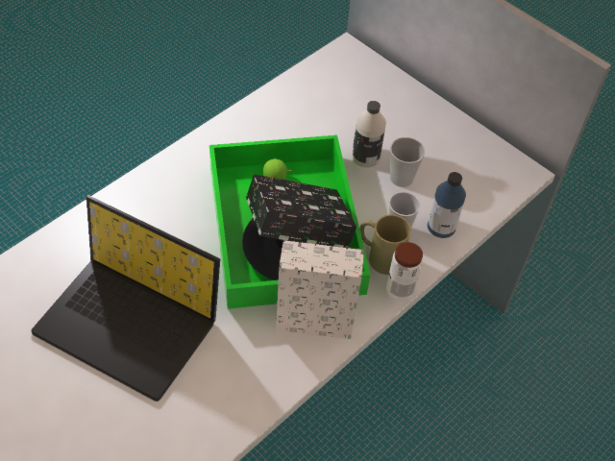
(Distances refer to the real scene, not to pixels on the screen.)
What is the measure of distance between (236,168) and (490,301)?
976 mm

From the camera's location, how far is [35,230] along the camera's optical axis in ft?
9.144

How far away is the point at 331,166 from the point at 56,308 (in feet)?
2.347

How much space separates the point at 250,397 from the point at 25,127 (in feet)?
5.426

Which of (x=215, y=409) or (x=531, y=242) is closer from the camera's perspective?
(x=215, y=409)

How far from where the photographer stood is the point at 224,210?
6.758 feet

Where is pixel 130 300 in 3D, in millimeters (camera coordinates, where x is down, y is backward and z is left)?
(145, -1890, 370)

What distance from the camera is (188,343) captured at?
1.837 m

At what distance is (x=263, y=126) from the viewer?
7.317ft

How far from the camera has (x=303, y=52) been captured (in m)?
3.341

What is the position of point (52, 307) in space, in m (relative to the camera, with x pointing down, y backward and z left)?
(0.160, -1.870, 0.527)

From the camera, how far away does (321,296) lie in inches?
69.32

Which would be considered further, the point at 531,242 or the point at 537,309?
the point at 537,309

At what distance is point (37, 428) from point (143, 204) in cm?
57.2

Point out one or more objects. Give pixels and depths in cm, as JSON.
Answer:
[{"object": "mug", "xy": [381, 248], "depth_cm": 191.4}]

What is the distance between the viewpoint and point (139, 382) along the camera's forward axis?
177.8cm

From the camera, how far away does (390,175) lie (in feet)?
6.994

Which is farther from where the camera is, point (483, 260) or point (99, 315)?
point (483, 260)
